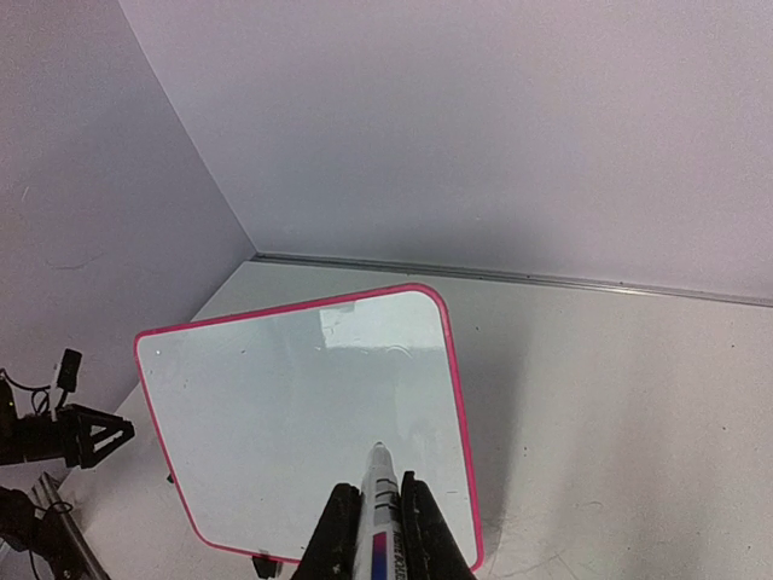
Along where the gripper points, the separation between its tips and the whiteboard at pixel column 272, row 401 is 215 mm.
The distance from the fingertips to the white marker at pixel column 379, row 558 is 31 mm.
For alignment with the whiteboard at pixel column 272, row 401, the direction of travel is left.
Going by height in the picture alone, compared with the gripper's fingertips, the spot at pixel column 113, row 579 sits lower.
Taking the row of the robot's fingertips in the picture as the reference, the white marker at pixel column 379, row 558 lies below it.
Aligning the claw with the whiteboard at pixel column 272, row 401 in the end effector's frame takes 97 mm left and 161 mm down.
